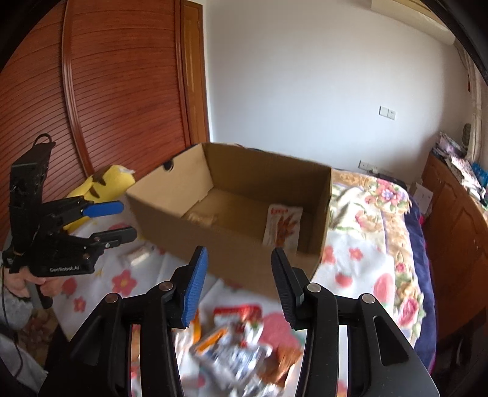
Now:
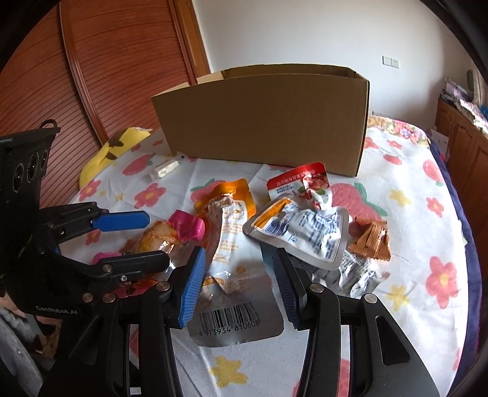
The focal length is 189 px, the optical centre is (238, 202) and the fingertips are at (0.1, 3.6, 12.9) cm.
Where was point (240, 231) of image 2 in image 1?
[187, 351]
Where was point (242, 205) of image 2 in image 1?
[191, 328]
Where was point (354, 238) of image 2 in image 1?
[267, 367]
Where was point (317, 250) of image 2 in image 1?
[233, 376]
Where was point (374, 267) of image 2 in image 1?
[271, 389]
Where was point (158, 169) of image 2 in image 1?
[131, 257]
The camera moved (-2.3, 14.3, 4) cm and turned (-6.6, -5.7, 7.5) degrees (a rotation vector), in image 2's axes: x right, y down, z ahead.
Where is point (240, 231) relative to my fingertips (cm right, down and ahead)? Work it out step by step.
Same point in image 1: (187, 351)
Lens distortion: too large to triangulate
Depth ≈ 15.1 cm
Right of the camera = (x - centre x) * depth / focal length = (240 - 238) * 15.1 / 189 = 0.2 cm
Down from the camera = (y - centre y) * depth / focal length = (231 - 202) * 15.1 / 189 = 2.3 cm
From the fingertips = (right, down, depth) - fingertips = (0.2, 2.3, 15.1) - (0.1, 3.6, 12.9) = (0.1, -1.3, 2.2) cm
Would the fingertips close on that exact spot? no
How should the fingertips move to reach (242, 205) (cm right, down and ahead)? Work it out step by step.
Same point in image 1: (191, 328)
Lens distortion: too large to triangulate
Depth ≈ 17.3 cm
Right of the camera = (x - centre x) * depth / focal length = (242 - 238) * 17.3 / 189 = 0.4 cm
Down from the camera = (y - centre y) * depth / focal length = (205 - 202) * 17.3 / 189 = 0.3 cm
From the fingertips = (right, down, depth) - fingertips = (0.4, 0.3, 17.3) - (0.1, 3.6, 12.9) = (0.3, -3.3, 4.4) cm
Would the fingertips close on that exact spot? no
